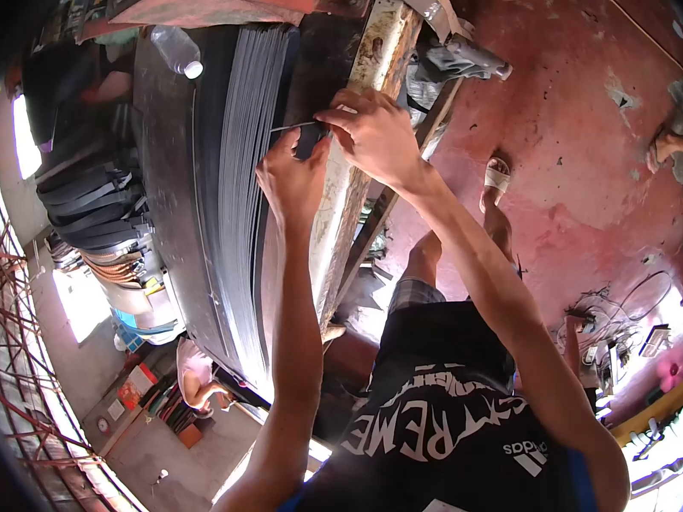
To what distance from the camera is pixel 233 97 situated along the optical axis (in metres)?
0.32

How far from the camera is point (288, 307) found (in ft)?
1.02

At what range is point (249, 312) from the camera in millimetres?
665

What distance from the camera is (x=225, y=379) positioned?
207.1 centimetres

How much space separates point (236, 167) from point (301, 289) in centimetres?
24.1

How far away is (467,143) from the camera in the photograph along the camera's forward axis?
0.92 metres

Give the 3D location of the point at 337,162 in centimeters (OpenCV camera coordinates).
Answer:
(-0.7, -12.8, 34.5)

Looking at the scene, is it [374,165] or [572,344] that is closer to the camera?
[374,165]

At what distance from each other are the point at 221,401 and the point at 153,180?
2.34 m

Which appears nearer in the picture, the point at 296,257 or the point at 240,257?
the point at 296,257

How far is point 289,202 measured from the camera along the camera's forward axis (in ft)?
0.89

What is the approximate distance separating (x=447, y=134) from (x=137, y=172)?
1162 millimetres

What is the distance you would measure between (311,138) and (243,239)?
27.3 centimetres

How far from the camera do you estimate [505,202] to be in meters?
0.96

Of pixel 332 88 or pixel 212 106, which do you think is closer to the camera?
pixel 332 88

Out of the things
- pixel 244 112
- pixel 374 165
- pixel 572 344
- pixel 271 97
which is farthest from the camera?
pixel 572 344

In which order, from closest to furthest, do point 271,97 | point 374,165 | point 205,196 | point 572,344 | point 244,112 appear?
point 374,165 → point 271,97 → point 244,112 → point 205,196 → point 572,344

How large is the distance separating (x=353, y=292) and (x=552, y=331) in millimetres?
1245

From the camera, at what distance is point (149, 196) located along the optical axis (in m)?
0.69

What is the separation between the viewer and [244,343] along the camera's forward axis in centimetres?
83.4

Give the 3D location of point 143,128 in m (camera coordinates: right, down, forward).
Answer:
(-0.582, -0.362, 0.532)

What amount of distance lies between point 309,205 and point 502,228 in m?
0.61

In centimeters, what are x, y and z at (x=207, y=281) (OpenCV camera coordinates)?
(-42.5, 8.1, 75.7)
